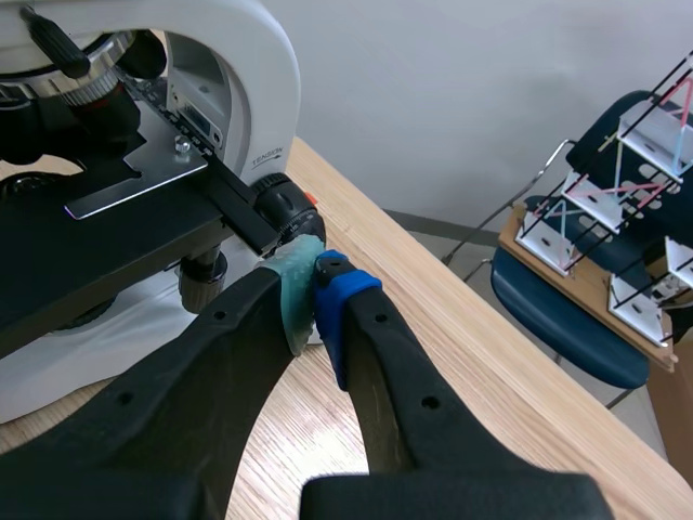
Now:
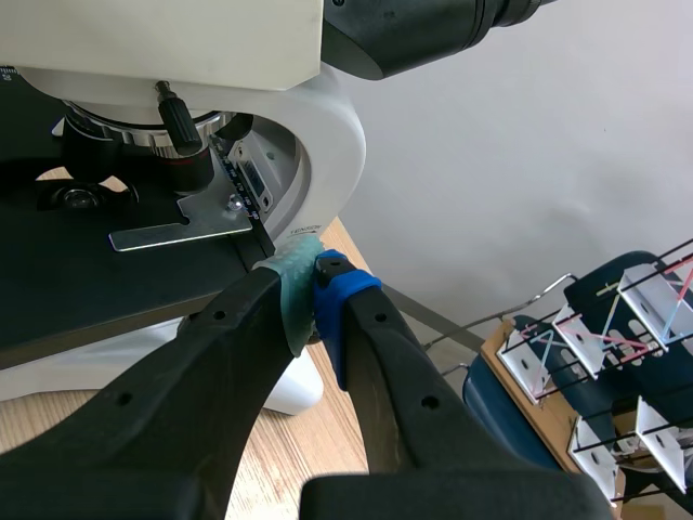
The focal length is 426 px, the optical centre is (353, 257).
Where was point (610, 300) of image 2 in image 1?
[613, 151]
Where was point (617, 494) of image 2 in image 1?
[665, 334]
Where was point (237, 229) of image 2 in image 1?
[193, 168]
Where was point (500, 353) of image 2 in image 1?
[519, 238]
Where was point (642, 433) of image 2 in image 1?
[676, 270]
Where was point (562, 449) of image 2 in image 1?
[602, 309]
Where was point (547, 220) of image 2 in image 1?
[529, 92]
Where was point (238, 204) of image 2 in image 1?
[186, 144]
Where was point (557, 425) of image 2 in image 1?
[592, 289]
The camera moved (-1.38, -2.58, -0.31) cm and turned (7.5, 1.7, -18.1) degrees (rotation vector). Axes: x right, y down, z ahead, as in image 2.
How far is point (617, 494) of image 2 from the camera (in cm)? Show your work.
In image 1: (665, 334)
Lens distortion: small
Without the rotation = (665, 334) rotated by (-7.5, -1.7, 18.1) degrees = (612, 486)
Shift in y = 486 − 494 = -8 px, too small to triangulate
Depth ≈ 101.9 cm
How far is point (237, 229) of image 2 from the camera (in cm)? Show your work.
In image 1: (193, 168)
Lens distortion: small
Without the rotation = (193, 168) rotated by (-7.5, -1.7, 18.1) degrees = (209, 177)
Shift in y = 177 − 229 = -52 px
Pixels from centre = 177 − 257 = -80 px
Depth = (focal length × move down − pixels from centre × move ahead) / shift = (426 × (-2.58) − (-80) × (-0.31)) / (-52) = (-1099.08 − 24.8) / (-52) = -1123.88 / (-52) = 21.6 cm
